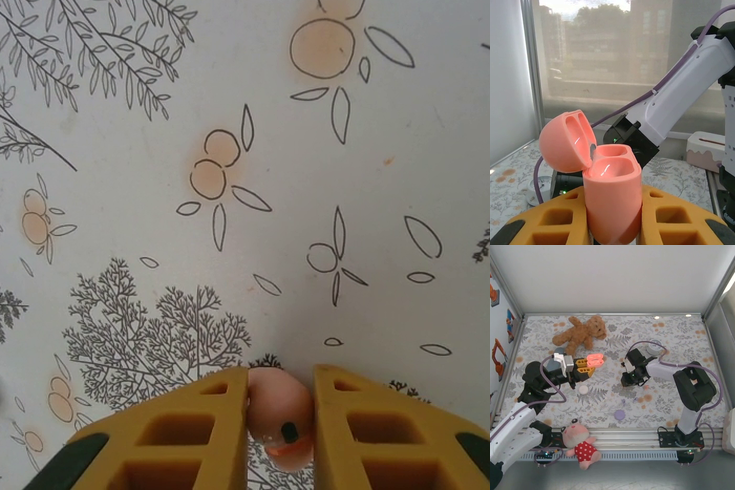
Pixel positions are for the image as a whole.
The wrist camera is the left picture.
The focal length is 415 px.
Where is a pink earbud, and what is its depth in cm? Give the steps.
Pixel: (279, 406)
Edge pixels: (279, 368), (279, 468)
Size in pixels = 468 − 368 = 100 px
True size ≈ 2.2 cm
Distance = focal length × true size ÷ size in pixels = 415 × 2.2 ÷ 100 = 9.1 cm
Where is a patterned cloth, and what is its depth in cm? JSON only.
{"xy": [435, 144], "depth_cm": 7.6}
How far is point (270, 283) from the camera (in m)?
0.095
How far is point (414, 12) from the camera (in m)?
0.072
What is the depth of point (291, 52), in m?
0.082
